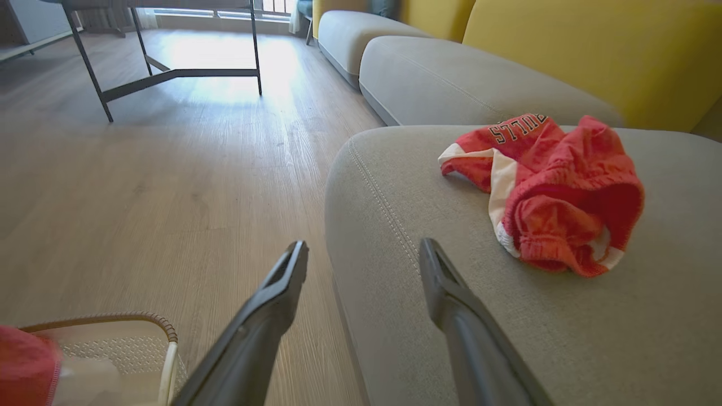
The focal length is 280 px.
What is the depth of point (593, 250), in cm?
22.3
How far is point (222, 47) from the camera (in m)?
2.245
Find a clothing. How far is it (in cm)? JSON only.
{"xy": [557, 176], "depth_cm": 20.7}
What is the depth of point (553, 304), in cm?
19.8
